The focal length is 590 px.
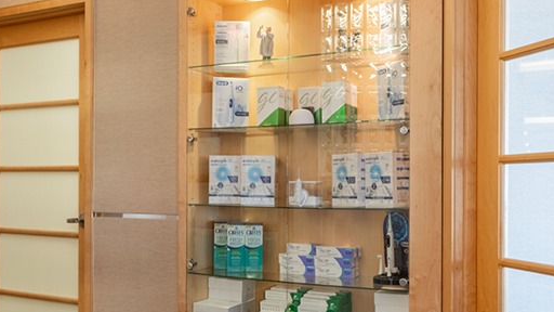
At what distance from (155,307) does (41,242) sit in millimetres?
998

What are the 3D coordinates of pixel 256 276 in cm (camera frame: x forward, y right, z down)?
(270, -9, 56)

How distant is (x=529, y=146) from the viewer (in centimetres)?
215

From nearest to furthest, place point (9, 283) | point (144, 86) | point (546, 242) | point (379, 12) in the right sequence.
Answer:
point (546, 242), point (379, 12), point (144, 86), point (9, 283)

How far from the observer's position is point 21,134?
3561 millimetres

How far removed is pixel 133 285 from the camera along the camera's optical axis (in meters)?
2.96

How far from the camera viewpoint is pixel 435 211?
7.55 ft

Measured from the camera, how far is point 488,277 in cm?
226

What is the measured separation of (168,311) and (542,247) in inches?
67.3

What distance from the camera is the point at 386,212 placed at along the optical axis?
97.8 inches

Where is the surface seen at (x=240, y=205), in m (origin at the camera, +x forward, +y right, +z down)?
(2.74, -0.17, 0.23)

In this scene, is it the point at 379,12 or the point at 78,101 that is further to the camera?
the point at 78,101

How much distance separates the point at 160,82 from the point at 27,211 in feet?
4.29

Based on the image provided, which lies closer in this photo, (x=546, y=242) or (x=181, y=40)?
(x=546, y=242)

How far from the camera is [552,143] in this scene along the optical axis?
2068mm

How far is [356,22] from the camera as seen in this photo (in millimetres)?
2581

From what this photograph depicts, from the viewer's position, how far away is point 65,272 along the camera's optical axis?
11.1 feet

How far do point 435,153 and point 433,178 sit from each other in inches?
3.8

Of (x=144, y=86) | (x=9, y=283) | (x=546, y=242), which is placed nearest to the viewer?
(x=546, y=242)

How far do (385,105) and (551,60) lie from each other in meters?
0.63

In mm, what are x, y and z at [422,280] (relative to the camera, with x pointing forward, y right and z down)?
(2313, 563, 482)

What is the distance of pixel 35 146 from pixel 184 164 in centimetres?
123

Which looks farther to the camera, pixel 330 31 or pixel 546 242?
pixel 330 31
